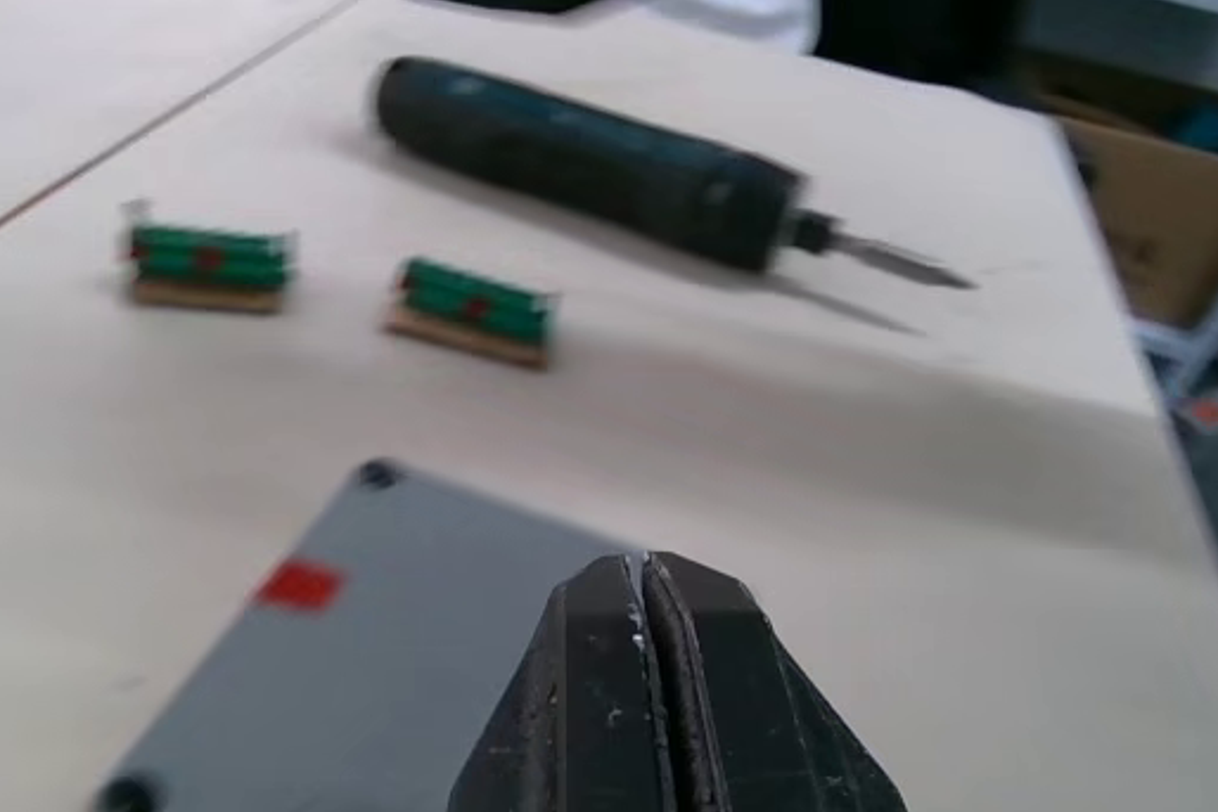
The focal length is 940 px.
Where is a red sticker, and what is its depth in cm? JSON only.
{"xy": [302, 583], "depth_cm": 14.5}
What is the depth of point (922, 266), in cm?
35.6
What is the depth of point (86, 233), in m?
0.292
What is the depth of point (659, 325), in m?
0.316
